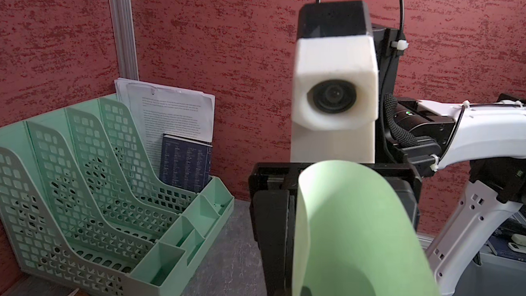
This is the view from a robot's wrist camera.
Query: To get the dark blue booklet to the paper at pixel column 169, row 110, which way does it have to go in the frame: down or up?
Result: Up
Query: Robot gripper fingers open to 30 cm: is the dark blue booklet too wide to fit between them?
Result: No
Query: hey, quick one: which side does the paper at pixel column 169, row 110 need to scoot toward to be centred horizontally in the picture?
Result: Right
